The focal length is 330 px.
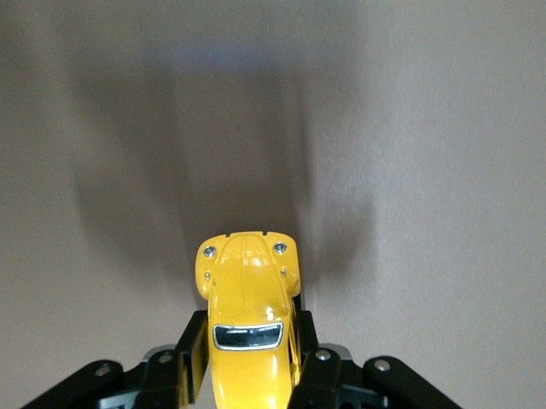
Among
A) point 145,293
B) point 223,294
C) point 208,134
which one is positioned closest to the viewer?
point 223,294

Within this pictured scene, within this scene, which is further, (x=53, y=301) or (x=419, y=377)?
(x=53, y=301)

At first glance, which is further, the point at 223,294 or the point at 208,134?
the point at 208,134

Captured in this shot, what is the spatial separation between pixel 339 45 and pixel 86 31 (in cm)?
11.0

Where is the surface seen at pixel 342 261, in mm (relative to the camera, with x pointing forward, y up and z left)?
(161, -27, -33)

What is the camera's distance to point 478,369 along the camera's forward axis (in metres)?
0.171

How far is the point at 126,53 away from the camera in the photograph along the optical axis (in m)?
0.145

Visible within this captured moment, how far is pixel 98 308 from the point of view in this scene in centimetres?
17.6

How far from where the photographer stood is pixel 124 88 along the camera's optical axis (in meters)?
0.148

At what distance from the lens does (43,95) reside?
5.96 inches

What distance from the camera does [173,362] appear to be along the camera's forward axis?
112mm

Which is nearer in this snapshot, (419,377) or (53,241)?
(419,377)

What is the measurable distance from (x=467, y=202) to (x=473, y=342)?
0.075 m

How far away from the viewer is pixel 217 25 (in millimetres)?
140

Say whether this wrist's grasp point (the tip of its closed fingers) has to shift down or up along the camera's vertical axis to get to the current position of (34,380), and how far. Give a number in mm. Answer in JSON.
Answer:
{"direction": "down", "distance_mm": 42}

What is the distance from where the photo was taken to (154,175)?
15.7 centimetres

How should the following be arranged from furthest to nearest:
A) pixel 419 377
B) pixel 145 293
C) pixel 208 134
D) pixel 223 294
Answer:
pixel 145 293 > pixel 208 134 > pixel 223 294 > pixel 419 377

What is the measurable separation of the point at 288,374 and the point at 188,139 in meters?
0.108

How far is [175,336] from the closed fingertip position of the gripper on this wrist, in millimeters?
47

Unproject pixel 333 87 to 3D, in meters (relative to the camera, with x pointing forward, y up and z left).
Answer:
(0.143, 0.051, -0.025)

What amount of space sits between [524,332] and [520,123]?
104 mm

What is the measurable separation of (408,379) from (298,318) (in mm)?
58

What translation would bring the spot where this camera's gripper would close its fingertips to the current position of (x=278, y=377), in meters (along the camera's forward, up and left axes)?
(-0.041, -0.004, -0.012)

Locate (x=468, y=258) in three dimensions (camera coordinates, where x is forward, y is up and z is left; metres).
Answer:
(0.157, -0.025, -0.093)

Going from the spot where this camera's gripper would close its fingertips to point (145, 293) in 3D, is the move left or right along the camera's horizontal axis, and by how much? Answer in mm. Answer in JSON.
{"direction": "left", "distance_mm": 57}

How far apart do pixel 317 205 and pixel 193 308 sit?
84mm

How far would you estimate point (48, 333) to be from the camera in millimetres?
182
